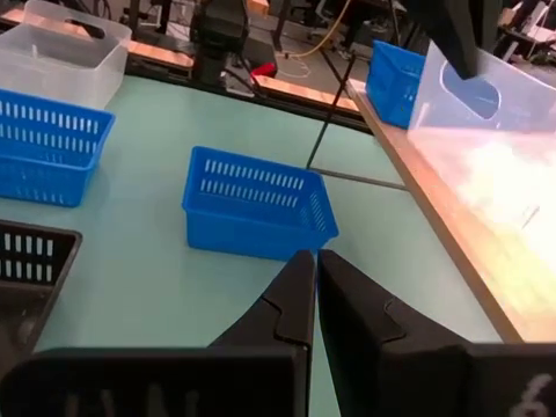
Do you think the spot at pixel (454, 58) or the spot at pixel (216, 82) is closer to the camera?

The spot at pixel (454, 58)

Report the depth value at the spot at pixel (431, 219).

About 11.2 inches

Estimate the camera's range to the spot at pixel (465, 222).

About 11.0 inches

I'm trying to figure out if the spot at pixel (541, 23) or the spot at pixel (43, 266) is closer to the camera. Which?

The spot at pixel (43, 266)

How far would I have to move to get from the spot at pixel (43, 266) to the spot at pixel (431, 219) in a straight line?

About 11.7 inches

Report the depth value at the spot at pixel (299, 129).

About 25.9 inches

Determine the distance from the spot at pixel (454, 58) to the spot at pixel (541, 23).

About 166.3 inches

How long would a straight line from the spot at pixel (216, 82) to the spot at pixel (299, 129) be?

About 6.6 inches

